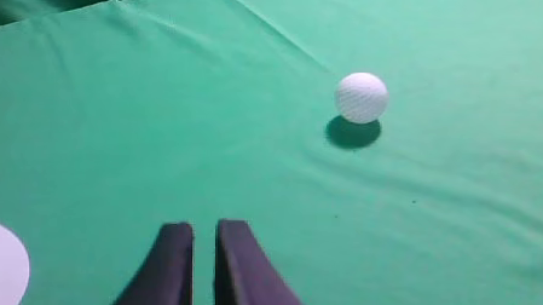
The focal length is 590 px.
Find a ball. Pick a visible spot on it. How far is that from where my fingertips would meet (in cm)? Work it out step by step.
Where the fingertips would meet: at (207, 267), depth ≈ 12.0 cm
Ball: at (360, 93), depth ≈ 44.6 cm
Ahead = object depth - fingertip depth = 44.6 - 12.0 = 32.6 cm
Right of the fingertips ≈ 12.1 cm
Down from the fingertips ≈ -4.5 cm
Distance = √(ahead² + right² + down²) = √(32.6² + 12.1² + (-4.5)²) = 35.1 cm
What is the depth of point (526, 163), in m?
0.414
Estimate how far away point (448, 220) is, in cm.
37.6
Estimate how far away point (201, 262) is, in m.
0.363
